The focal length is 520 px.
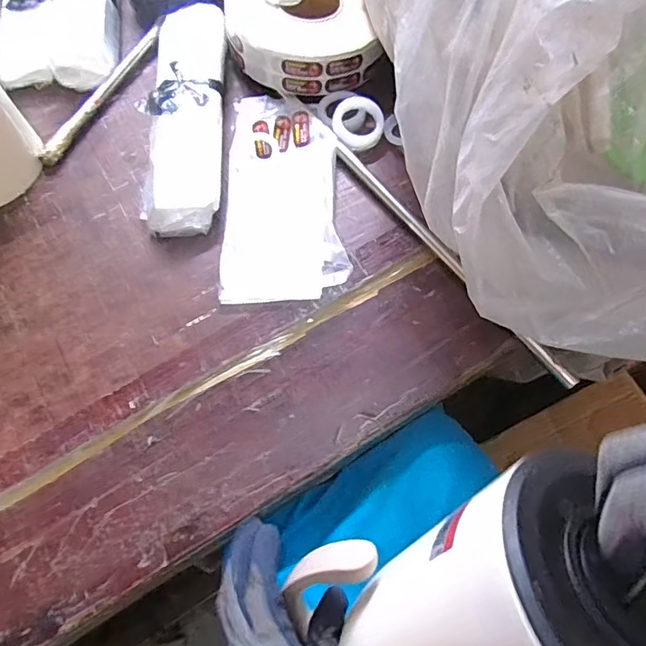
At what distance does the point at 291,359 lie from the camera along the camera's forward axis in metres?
0.498

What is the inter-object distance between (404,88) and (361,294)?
0.655ft

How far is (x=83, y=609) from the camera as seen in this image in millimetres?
411

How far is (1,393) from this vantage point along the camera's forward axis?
49.1 cm

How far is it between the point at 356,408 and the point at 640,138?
11.98 inches

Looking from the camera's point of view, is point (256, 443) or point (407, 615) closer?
point (407, 615)

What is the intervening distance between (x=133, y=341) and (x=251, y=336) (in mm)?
116

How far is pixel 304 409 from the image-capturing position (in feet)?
1.566

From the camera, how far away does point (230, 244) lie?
21.39 inches

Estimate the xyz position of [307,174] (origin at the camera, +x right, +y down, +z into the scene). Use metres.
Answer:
(-0.017, -0.165, 0.571)

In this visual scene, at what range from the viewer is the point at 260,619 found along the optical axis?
1.174 feet

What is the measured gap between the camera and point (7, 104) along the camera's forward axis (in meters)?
0.569

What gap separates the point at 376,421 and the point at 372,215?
22.6 centimetres

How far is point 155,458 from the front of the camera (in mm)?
462

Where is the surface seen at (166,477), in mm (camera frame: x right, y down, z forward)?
(-138, 136, 455)

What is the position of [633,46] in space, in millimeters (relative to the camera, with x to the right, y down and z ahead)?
(209, -186, 346)

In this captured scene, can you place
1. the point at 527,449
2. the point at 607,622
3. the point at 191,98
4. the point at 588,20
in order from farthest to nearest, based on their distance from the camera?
the point at 527,449 > the point at 191,98 > the point at 588,20 > the point at 607,622

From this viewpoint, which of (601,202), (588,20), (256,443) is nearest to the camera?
(588,20)

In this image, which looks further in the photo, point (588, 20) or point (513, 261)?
point (513, 261)

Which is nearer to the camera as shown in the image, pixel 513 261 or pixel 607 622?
pixel 607 622

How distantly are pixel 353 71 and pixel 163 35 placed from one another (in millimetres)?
249

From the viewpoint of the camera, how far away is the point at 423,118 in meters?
0.396

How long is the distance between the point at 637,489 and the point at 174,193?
0.486m
